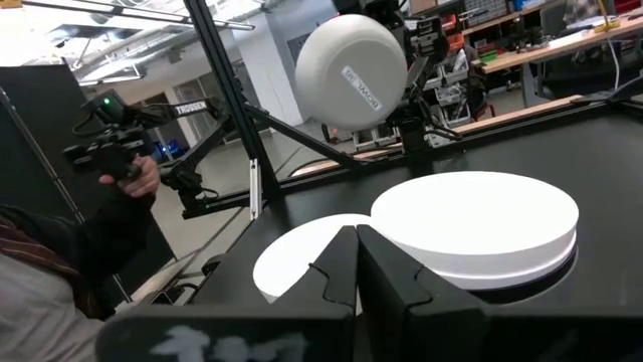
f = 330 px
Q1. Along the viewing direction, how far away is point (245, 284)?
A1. 50.4 centimetres.

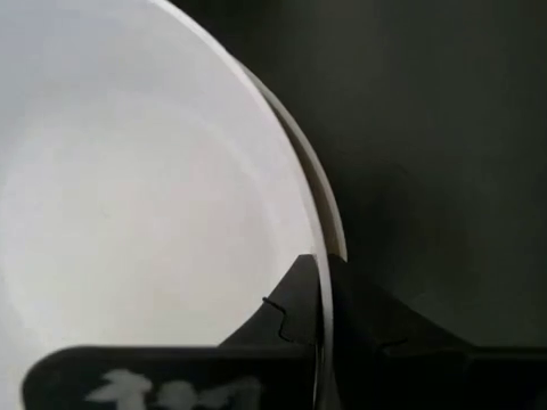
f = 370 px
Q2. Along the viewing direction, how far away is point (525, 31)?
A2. 18.8 centimetres.

